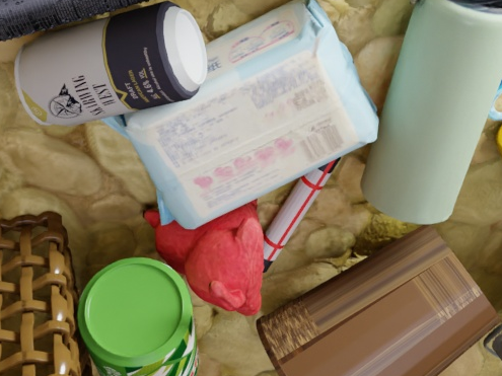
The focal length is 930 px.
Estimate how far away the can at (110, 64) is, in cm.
61.2
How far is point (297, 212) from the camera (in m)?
0.74
